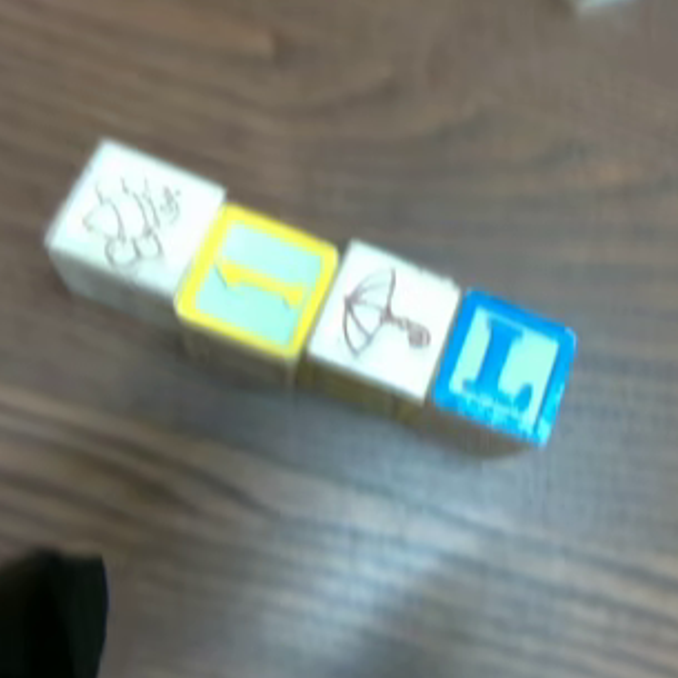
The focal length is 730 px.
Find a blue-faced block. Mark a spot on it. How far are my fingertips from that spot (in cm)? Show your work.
Where the fingertips would meet: at (417, 594), depth: about 9.5 cm
Blue-faced block: at (503, 370), depth: about 16.9 cm
Ahead = object depth - fingertip depth = 16.9 - 9.5 = 7.4 cm
Right of the fingertips: about 1.9 cm
Down from the fingertips: about -2.6 cm
Total distance = sqrt(ahead^2 + right^2 + down^2) = sqrt(7.4^2 + 1.9^2 + (-2.6)^2) = 8.1 cm
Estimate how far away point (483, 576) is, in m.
0.18
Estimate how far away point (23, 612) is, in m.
0.08
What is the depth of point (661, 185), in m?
0.23
